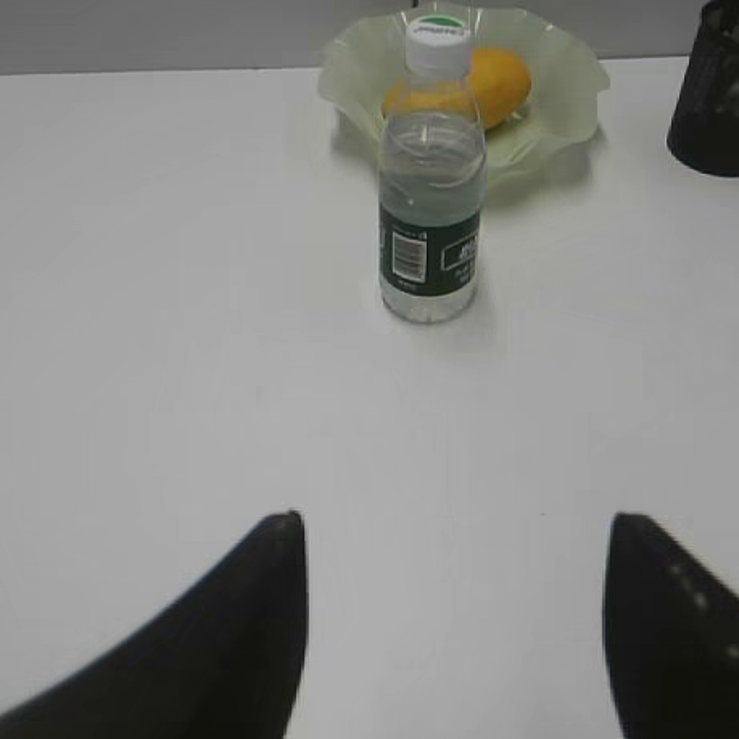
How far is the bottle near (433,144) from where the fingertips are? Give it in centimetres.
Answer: 30.3 cm.
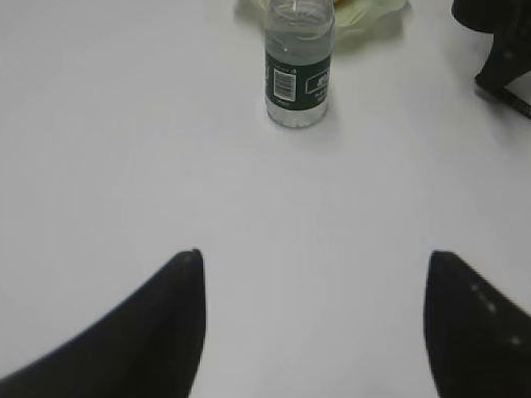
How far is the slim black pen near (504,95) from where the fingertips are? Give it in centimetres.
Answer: 43.4 cm.
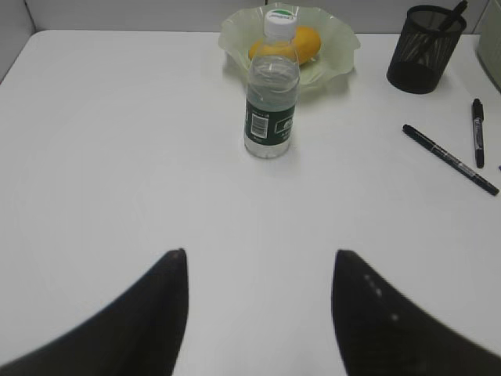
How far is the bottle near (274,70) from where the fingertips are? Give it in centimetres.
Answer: 31.5 cm.
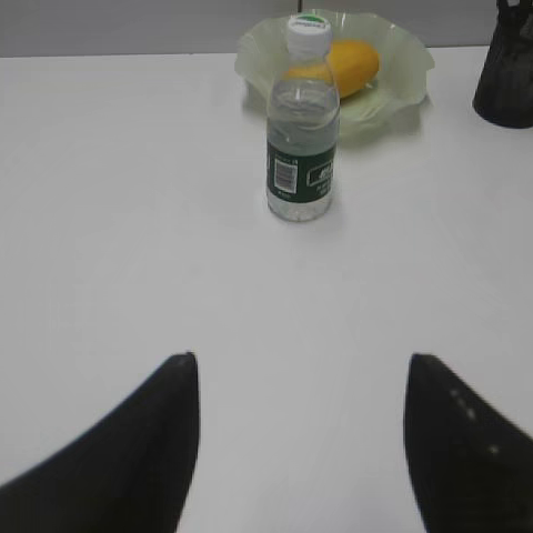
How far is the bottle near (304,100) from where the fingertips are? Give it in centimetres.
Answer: 31.0 cm.
